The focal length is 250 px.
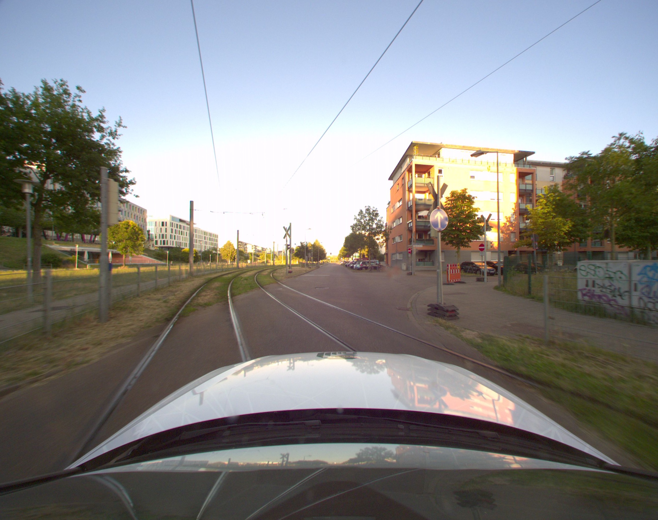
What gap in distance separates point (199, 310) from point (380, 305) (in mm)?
5841

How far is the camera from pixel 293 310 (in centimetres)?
753

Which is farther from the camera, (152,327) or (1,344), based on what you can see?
(152,327)

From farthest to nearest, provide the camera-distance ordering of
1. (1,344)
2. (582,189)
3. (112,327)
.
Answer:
(582,189) > (112,327) > (1,344)

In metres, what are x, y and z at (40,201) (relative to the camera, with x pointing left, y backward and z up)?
(15.22, -12.77, 2.89)

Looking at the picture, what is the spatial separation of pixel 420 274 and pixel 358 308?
21128 millimetres

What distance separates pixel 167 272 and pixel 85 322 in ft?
29.5

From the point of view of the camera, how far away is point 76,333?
4.95 meters

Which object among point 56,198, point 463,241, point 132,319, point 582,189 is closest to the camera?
point 132,319

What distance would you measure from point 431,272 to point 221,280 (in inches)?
917

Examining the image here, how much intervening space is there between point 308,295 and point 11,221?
82641 mm

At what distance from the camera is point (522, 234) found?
31209 millimetres

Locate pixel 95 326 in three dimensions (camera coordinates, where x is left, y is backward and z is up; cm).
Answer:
(537, -555, -150)

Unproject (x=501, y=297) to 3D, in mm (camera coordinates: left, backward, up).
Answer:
(-6585, -9638, -1505)

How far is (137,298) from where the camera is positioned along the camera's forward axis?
8914 mm

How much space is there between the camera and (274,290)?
12232 mm

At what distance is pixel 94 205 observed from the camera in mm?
15933

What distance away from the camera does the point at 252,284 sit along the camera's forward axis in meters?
13.6

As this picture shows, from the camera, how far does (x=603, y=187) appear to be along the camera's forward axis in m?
8.26

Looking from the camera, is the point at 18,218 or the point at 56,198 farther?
the point at 18,218

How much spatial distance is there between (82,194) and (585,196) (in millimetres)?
22188

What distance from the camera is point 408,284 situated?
1551 centimetres

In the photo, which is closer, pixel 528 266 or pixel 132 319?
pixel 132 319
